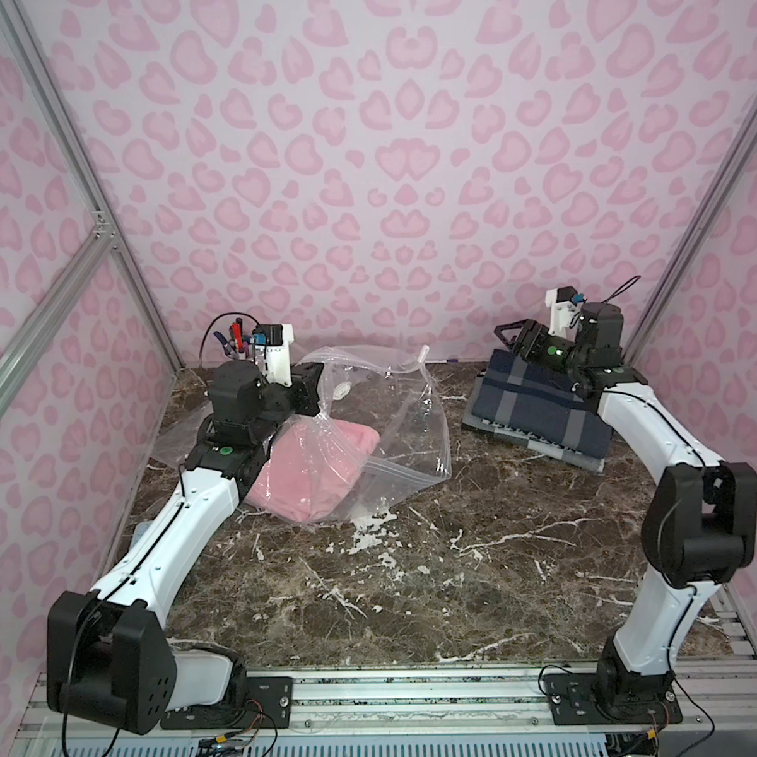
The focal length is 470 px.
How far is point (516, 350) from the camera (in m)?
0.829
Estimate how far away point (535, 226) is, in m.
0.989
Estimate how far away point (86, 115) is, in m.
0.822
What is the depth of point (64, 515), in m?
0.852
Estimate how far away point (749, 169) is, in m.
0.860
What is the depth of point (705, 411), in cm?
100.2
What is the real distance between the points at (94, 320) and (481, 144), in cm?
82.6
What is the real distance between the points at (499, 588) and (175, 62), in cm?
106.3
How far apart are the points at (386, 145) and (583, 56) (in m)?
0.349
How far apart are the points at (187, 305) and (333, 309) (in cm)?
35.0
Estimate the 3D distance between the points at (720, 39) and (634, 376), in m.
0.568
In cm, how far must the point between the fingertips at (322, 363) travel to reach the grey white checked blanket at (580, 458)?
60.9
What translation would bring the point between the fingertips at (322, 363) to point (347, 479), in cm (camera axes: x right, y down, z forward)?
4.5, 18.5, -4.8
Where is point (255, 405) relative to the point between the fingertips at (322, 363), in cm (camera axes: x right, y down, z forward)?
-6.6, 6.9, -17.2
